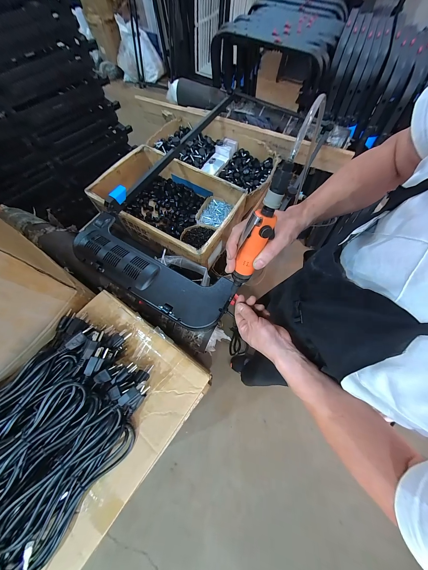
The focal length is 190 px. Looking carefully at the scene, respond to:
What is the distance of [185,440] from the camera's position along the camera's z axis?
3.675 feet

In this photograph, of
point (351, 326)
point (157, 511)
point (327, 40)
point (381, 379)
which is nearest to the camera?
point (381, 379)

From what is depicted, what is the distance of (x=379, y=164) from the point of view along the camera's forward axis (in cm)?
34.1

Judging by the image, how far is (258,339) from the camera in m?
0.39

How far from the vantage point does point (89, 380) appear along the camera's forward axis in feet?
1.21

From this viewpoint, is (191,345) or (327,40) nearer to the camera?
(191,345)

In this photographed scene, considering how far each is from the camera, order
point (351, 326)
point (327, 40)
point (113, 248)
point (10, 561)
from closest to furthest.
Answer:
point (351, 326)
point (10, 561)
point (113, 248)
point (327, 40)

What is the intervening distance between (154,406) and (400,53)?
4.589 feet

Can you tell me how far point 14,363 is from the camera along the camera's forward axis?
1.289 feet

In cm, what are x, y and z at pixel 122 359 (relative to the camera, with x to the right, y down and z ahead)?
(-20.5, 16.8, 42.8)

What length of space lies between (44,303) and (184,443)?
45.87 inches

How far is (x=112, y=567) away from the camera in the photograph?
2.924 feet

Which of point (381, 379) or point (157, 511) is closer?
point (381, 379)

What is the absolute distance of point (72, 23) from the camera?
3.059 ft

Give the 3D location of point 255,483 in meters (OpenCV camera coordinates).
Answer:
(0.238, 1.129, 1.083)

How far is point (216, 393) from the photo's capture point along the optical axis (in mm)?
1192

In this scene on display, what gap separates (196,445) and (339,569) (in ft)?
2.75

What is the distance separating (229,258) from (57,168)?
143.3 cm

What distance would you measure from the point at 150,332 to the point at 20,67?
1.44 m

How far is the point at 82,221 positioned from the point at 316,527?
235.4 cm

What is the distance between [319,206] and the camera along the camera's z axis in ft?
1.14

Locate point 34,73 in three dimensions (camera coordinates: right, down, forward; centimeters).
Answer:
(-89.6, -106.1, 95.3)
